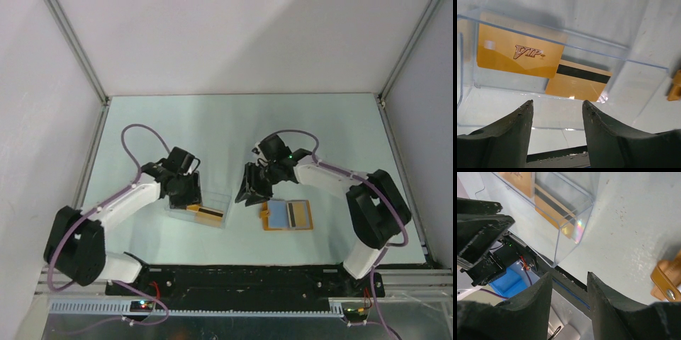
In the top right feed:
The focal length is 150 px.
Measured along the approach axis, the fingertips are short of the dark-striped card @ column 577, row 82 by 5.7cm.
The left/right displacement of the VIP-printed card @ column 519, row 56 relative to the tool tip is 4.1cm to the left.
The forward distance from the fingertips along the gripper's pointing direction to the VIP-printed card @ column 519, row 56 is 4.7cm.
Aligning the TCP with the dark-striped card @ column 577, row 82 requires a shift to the right.
